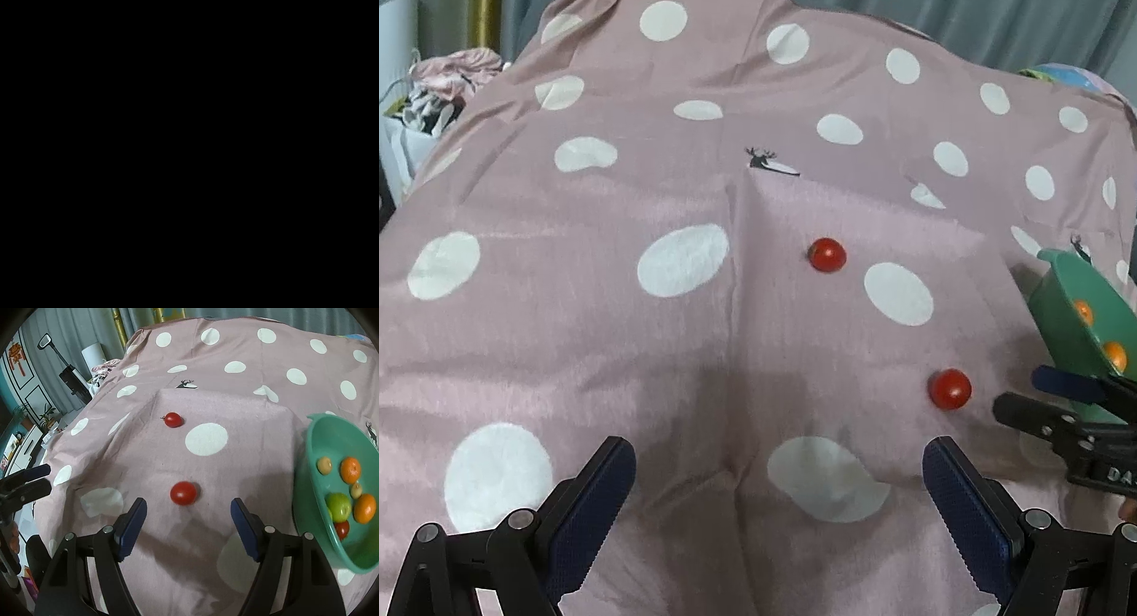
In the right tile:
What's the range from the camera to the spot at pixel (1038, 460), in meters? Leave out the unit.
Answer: 0.209
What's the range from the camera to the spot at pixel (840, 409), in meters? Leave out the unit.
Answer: 0.227
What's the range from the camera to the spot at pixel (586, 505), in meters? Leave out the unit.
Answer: 0.076
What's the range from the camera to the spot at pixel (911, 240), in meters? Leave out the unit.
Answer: 0.351
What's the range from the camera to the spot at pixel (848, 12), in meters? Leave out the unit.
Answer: 0.476
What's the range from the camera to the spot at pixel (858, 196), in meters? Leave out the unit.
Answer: 0.349
